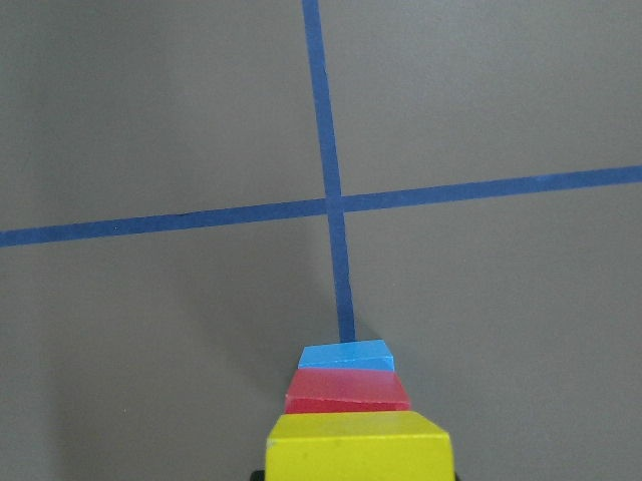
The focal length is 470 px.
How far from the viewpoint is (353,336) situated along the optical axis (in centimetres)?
28.3

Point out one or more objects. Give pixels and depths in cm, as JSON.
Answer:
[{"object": "red block", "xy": [346, 388], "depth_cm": 19.9}, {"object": "yellow block", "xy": [359, 445], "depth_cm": 13.7}]

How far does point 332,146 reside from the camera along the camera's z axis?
0.285m

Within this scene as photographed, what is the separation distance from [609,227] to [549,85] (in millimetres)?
93

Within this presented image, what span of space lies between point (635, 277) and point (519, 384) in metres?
0.094

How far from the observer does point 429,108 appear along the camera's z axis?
0.930ft

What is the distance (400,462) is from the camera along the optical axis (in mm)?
135

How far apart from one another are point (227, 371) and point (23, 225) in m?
0.158

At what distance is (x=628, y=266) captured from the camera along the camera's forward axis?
0.908 feet

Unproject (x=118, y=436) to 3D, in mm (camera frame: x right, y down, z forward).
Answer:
(-125, 120, 287)

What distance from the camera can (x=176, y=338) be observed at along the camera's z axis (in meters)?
0.287

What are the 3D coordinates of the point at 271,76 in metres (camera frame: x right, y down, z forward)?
(-0.031, -0.103, 0.288)

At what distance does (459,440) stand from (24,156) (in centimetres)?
32.1

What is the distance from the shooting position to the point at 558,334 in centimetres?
27.8

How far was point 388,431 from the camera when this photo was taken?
0.141 meters
